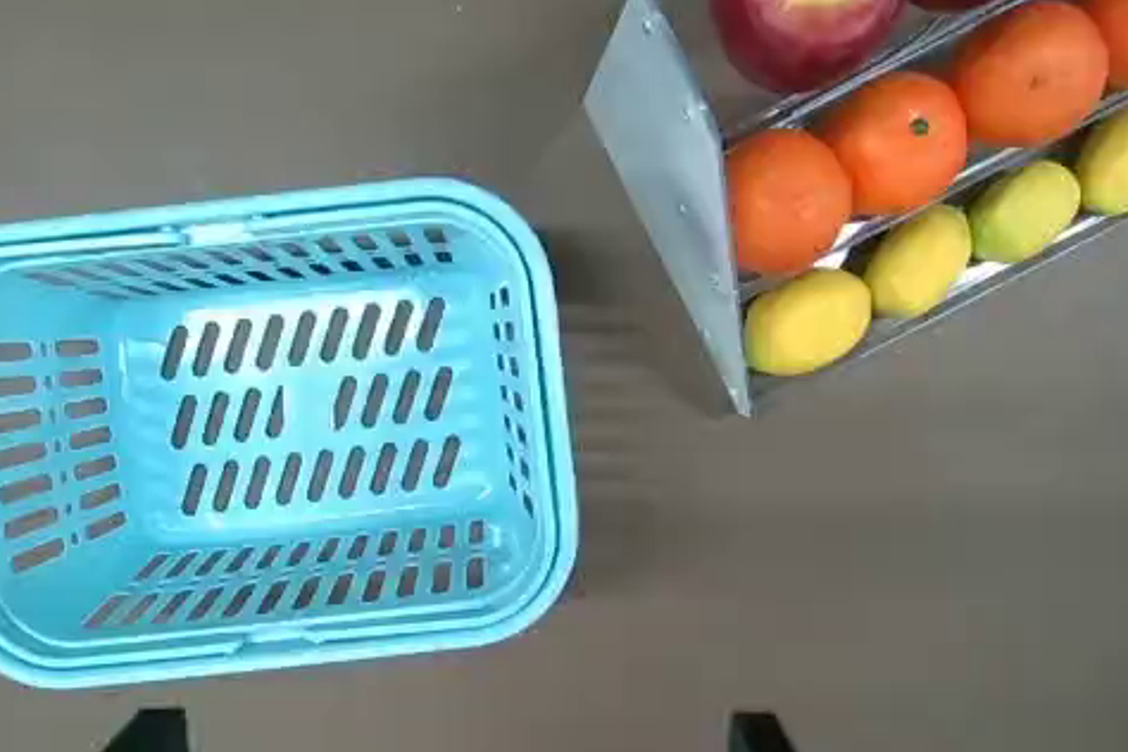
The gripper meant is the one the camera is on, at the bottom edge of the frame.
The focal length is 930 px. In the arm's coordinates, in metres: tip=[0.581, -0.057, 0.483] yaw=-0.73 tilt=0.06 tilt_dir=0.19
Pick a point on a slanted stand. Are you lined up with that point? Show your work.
Slanted stand: at (665, 167)
Spot straight below the gripper: (489, 444)
Gap right in the image ≈ 0.097 m
Gap up in the image ≈ 0.162 m
Image right, in the arm's axes = (cos(yaw), sin(yaw)) = (cos(-0.73), sin(-0.73)) = (0.745, -0.667)
Image up, in the arm's axes = (-sin(yaw), cos(yaw)) = (0.667, 0.745)
Move = gap right * image right + gap up * image up = 0.097 * (0.745, -0.667) + 0.162 * (0.667, 0.745) = (0.180, 0.056) m
New position = tip + move = (0.581, -0.057) + (0.180, 0.056) = (0.761, -0.001) m
Distance to move = sqrt(0.180^2 + 0.056^2) = 0.189 m
Lined up (within 0.02 m)? 0.189 >= 0.02, so no
